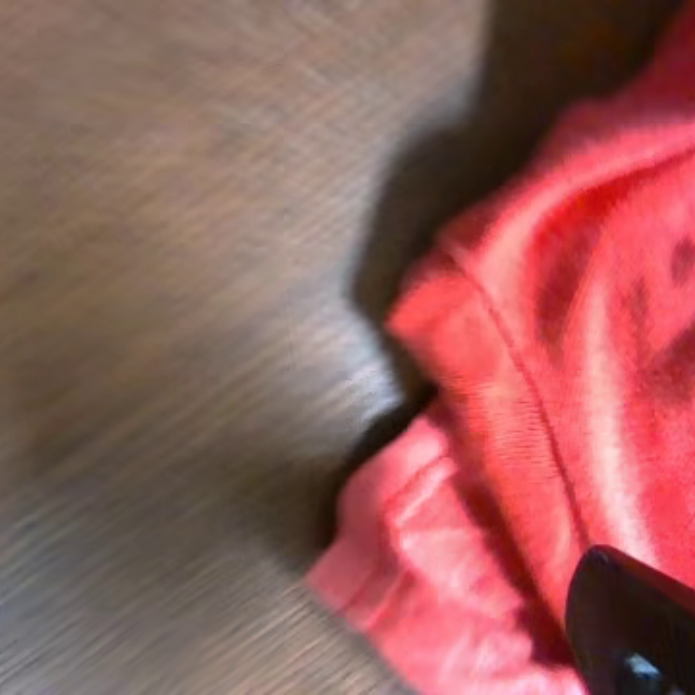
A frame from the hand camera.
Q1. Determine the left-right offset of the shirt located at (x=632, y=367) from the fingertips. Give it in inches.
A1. 2.8 inches right

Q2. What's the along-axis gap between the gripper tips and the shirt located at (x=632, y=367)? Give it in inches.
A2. roughly 1.6 inches

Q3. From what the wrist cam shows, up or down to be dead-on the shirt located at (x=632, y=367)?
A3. up

